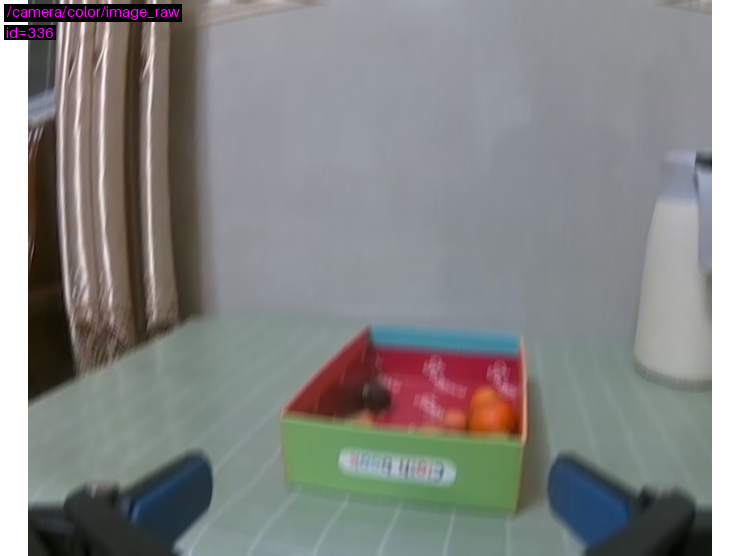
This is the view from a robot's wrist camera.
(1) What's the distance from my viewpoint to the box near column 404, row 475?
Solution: 31.6 cm.
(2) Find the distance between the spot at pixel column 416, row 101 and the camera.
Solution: I'd estimate 73.8 cm.
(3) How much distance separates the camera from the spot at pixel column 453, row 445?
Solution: Roughly 30.3 cm.
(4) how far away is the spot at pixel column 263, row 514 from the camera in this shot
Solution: About 30.3 cm.
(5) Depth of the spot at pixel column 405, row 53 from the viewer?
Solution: 73.1 cm from the camera.
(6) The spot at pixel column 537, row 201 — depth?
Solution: It's 71.2 cm away.
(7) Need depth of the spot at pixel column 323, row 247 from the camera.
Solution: Approximately 80.7 cm.
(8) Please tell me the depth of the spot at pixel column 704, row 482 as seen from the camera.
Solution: 31.1 cm or so.
